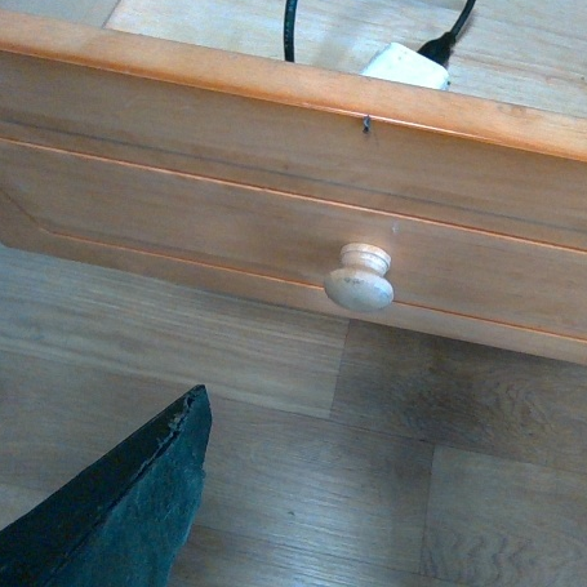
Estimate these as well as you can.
The round knob near x=359, y=275 sits 78 millimetres from the gripper's fingertips.
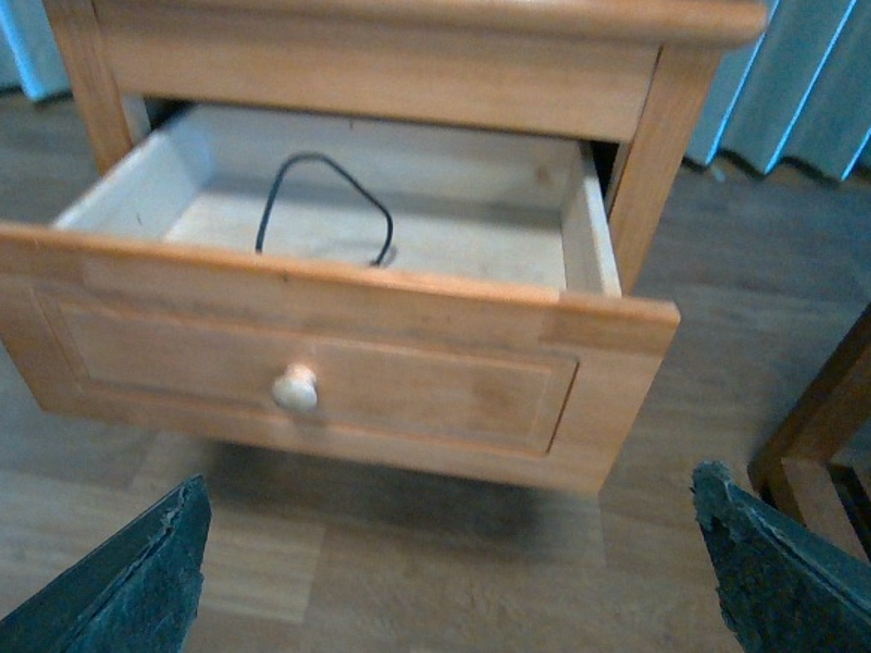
The drawer near x=321, y=342 sits 220 millimetres from the gripper's fingertips.
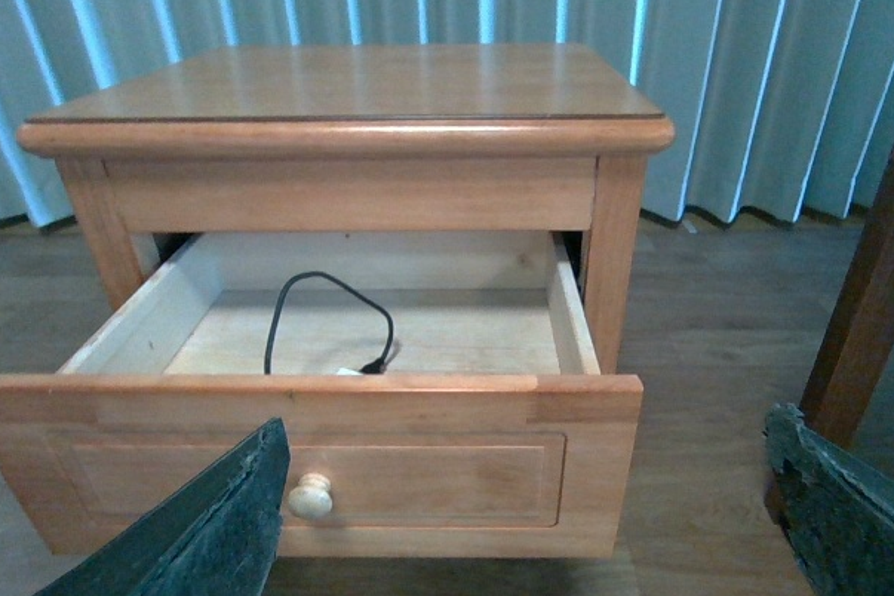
The open drawer near x=442, y=457 sits 243 millimetres from the gripper's fingertips.
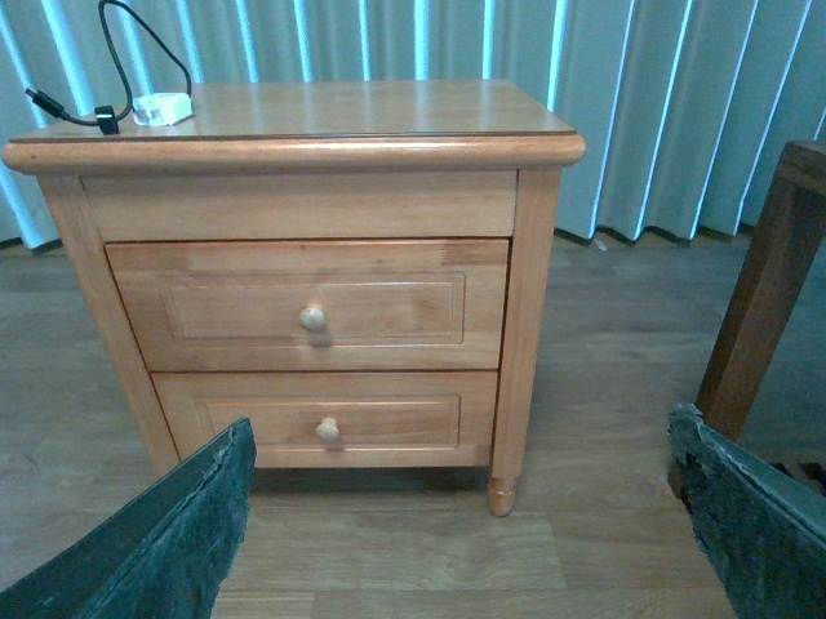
The drawer near x=389, y=311 sits 403 millimetres from the gripper's fingertips.
